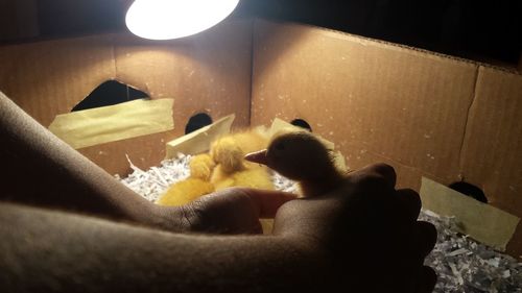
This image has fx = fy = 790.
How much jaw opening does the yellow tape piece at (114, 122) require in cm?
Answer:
4.0 centimeters
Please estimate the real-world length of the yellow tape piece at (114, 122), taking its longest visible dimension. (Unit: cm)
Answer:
14.0 centimeters
